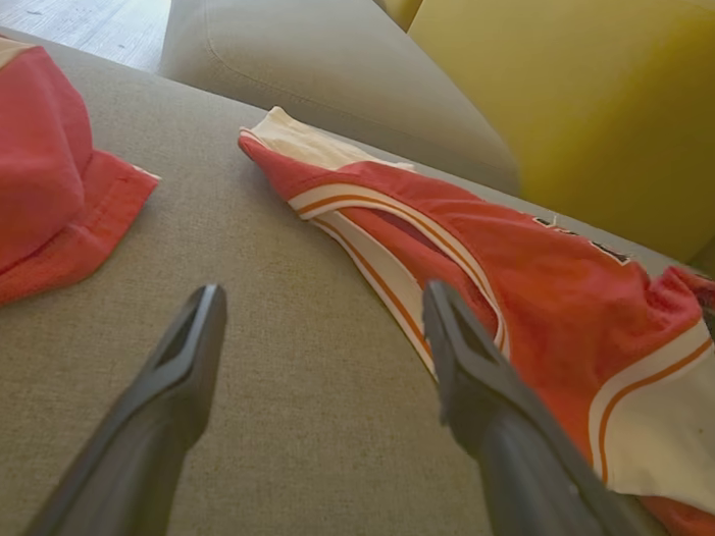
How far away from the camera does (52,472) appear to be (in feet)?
0.519

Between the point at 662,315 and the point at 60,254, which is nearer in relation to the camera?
the point at 60,254

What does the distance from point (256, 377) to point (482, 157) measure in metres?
0.650

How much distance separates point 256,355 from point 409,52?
918 millimetres

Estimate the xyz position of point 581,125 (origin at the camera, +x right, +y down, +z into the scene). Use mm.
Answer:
(341, -218, 767)

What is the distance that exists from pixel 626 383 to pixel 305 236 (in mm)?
197

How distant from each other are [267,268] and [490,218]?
0.144m

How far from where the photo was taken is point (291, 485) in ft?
0.639

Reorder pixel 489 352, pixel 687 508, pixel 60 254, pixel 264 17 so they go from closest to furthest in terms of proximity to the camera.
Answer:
pixel 489 352, pixel 60 254, pixel 687 508, pixel 264 17

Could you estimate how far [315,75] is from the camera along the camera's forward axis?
0.662 metres

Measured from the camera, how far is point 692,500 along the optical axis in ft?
0.856

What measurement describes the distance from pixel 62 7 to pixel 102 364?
1404mm

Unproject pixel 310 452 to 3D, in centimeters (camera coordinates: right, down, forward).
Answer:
(-1.9, 7.4, 20.6)

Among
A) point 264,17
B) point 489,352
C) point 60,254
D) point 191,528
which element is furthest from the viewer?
point 264,17

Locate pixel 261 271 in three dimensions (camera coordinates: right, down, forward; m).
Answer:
(-0.051, 0.002, 0.261)

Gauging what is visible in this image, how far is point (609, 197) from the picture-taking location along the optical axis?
0.773 metres

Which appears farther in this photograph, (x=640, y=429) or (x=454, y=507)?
(x=640, y=429)

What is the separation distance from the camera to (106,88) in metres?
0.326

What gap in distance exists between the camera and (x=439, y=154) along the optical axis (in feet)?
2.439

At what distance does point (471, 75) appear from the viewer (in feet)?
3.481

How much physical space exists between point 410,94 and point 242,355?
0.637m

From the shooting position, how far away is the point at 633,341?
0.290m

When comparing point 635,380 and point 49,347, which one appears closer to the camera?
point 49,347
